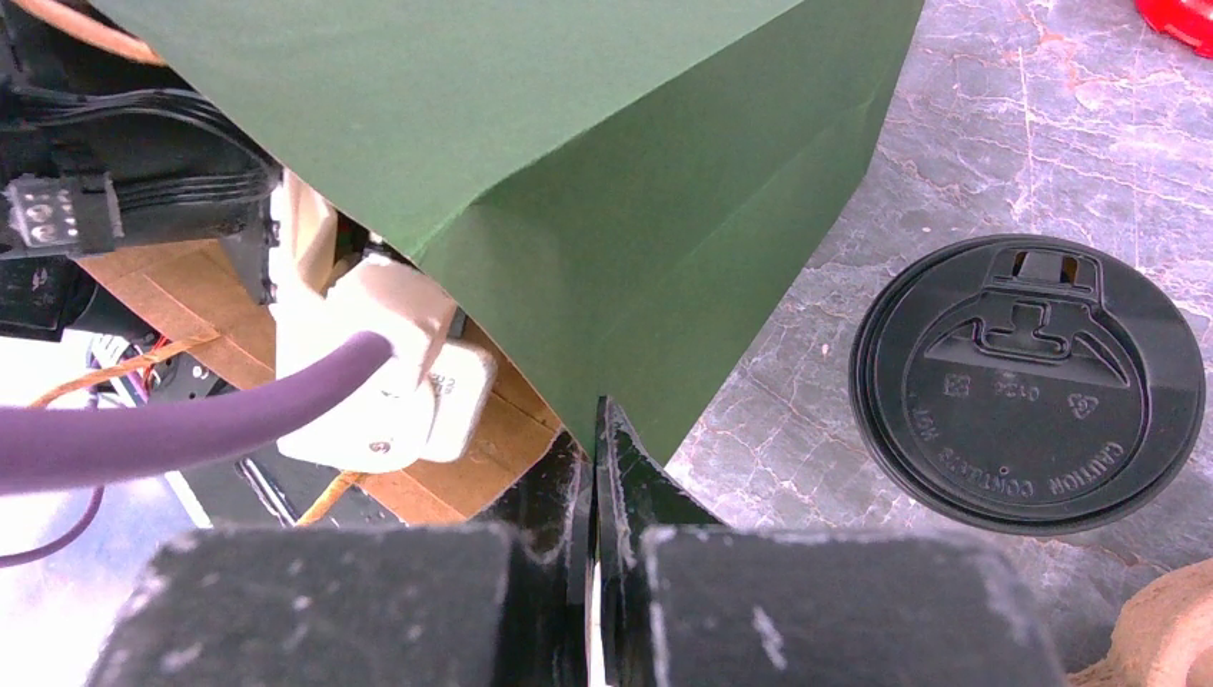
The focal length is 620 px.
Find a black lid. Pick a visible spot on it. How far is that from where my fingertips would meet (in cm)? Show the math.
Where the fingertips would meet: pixel (596, 415), depth ≈ 15.0 cm
Black lid: pixel (1029, 371), depth ≈ 17.6 cm
Ahead = object depth − fingertip depth = 17.6 − 15.0 = 2.6 cm
Right of the fingertips ≈ 12.4 cm
Down from the fingertips ≈ -0.9 cm
Distance = √(ahead² + right² + down²) = √(2.6² + 12.4² + (-0.9)²) = 12.7 cm
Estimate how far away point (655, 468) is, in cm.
10.0
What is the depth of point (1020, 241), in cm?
17.8
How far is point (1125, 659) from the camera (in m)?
0.203
